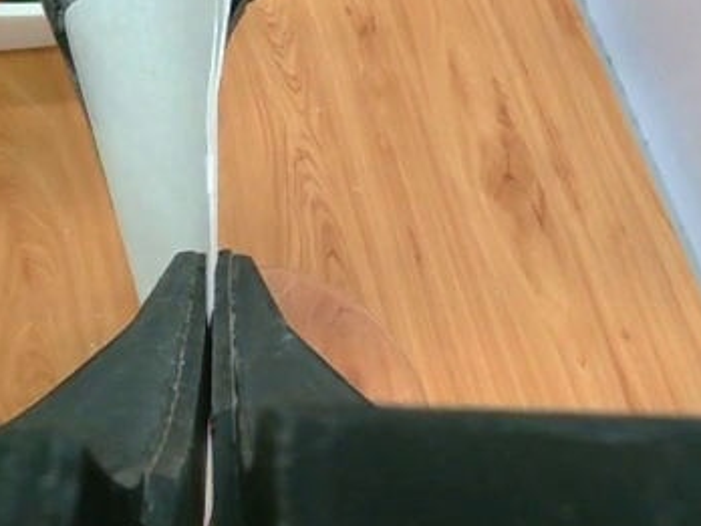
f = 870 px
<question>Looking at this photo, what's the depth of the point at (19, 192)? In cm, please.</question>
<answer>~48.8 centimetres</answer>
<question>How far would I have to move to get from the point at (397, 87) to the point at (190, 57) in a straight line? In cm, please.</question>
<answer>~51.8 centimetres</answer>
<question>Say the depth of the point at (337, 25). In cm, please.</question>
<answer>~66.1 centimetres</answer>
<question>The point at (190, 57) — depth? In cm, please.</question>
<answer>~16.5 centimetres</answer>
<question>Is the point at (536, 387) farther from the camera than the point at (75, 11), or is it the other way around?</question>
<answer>the point at (536, 387)</answer>
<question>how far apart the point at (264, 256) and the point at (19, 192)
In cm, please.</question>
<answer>~16.1 centimetres</answer>
